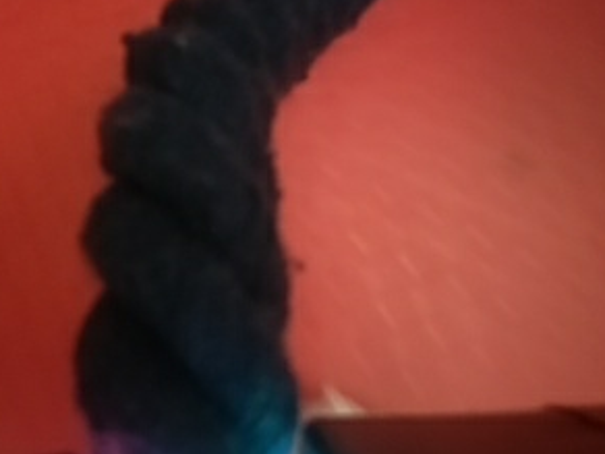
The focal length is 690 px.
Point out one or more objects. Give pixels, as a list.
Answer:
- rope (206, 247)

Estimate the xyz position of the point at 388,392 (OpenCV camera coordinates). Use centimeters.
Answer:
(1.8, 3.5, 14.6)

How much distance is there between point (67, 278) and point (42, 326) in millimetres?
11

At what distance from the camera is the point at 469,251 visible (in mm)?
148

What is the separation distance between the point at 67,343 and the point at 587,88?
0.397 ft

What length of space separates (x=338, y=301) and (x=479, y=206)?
0.04 meters

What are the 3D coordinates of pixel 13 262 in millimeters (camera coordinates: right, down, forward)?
(-60, 7, 137)

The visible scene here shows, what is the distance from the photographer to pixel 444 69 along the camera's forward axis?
0.15 m

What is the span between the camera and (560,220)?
150 millimetres

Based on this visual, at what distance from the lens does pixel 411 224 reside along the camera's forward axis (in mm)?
146

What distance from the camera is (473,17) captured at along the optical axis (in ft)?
0.48

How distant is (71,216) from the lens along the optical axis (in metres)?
0.14

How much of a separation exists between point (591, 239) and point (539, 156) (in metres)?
0.02

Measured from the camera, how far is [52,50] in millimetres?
137

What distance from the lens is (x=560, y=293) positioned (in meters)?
0.15
